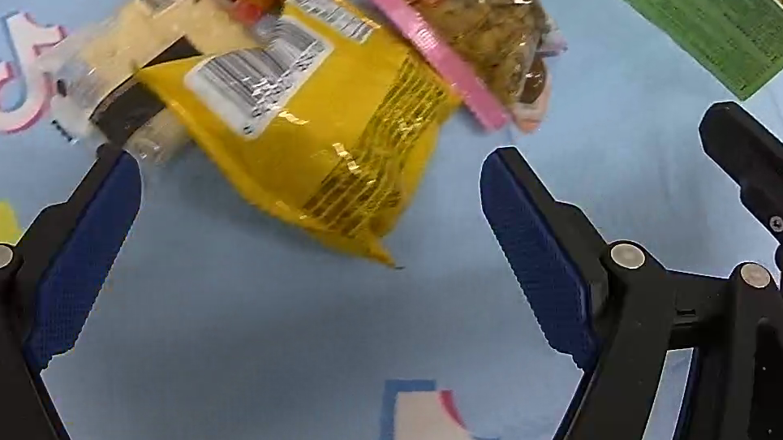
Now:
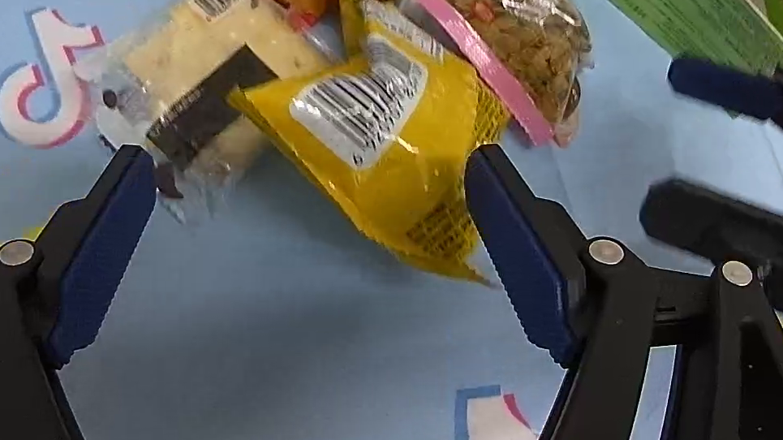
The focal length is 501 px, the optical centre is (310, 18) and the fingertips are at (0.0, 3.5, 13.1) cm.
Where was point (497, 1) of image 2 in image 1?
out of view
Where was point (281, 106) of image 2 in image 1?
[178, 79]
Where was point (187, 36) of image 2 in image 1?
[132, 30]
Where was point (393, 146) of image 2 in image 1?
[278, 117]
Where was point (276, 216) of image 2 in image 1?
[202, 196]
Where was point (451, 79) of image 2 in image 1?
[367, 58]
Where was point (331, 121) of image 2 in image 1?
[220, 92]
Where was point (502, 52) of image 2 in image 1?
[449, 35]
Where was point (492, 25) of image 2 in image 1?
[437, 9]
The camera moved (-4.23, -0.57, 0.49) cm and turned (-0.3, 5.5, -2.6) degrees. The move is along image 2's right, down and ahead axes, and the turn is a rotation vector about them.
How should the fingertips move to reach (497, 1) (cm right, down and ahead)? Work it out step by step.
Match in image 1: out of view, so can't triangulate
Estimated depth: about 19.5 cm
Right of the camera: about 7.7 cm
Down from the camera: about -0.7 cm
From the fingertips = (right, down, depth) - fingertips = (7.7, -0.7, 19.5) - (0.0, 3.5, 13.1) = (7.7, -4.2, 6.4) cm
Would the fingertips close on that exact spot? no
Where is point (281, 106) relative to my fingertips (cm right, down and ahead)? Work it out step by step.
Match in image 1: (178, 79)
Lens distortion: small
With the camera's turn undone = (178, 79) rotated by (0.3, -5.5, 2.6) degrees = (122, 71)
Shift in x = 122 - 281 = -159 px
Pixels from centre = 122 - 310 = -188 px
Depth = (focal length * move right - pixels from centre * move ahead) / shift = (501 * (-4.23) - (-188) * 0.49) / (-159) = (-2119.23 - (-92.12)) / (-159) = -2027.11 / (-159) = 12.7 cm
Right of the camera = (x - centre x) * depth / focal length = (281 - 310) * 12.7 / 501 = -0.7 cm
Down from the camera = (y - centre y) * depth / focal length = (106 - 18) * 12.7 / 501 = 2.2 cm
From the fingertips = (right, down, depth) - fingertips = (-0.7, 2.2, 12.7) - (0.0, 3.5, 13.1) = (-0.7, -1.3, -0.4) cm
Would the fingertips close on that exact spot? maybe
